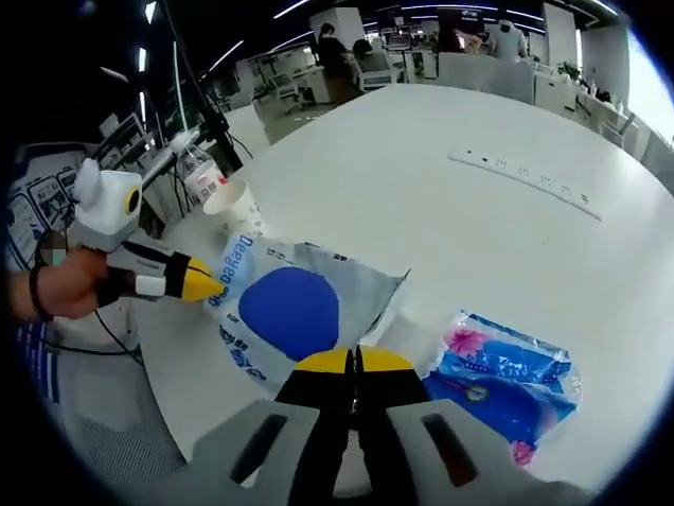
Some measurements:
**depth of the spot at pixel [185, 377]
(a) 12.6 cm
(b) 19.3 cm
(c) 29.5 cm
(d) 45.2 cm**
b

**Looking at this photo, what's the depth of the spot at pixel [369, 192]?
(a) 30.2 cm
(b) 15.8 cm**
a

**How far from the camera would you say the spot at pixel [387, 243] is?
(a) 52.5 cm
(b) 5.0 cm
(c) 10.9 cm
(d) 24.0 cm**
d

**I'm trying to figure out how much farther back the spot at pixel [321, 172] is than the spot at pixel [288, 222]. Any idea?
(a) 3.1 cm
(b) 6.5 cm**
b

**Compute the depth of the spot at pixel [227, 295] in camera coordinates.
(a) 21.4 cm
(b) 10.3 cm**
a

